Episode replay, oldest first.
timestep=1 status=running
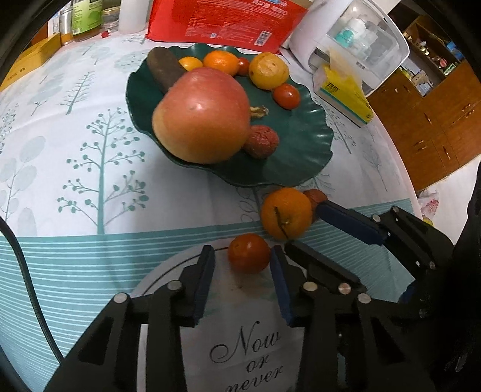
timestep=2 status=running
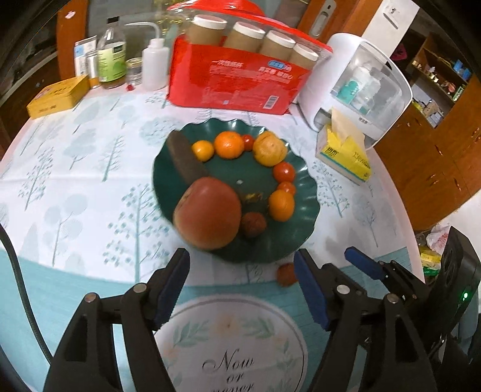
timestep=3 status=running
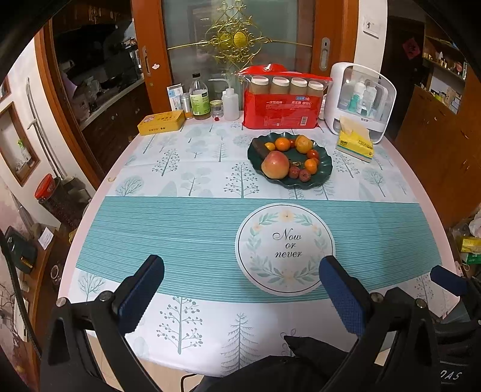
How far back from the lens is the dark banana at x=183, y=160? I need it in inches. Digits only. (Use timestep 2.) 8.6
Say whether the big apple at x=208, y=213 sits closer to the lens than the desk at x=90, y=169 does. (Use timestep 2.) yes
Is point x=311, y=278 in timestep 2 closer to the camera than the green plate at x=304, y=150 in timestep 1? yes
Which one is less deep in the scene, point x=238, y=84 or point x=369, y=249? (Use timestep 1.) point x=238, y=84
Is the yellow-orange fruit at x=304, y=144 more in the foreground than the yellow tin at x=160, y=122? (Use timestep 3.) yes
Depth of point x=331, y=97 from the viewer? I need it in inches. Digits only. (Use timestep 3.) 21.3
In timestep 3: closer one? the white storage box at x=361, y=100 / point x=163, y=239 point x=163, y=239
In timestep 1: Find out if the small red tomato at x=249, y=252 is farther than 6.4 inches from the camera no
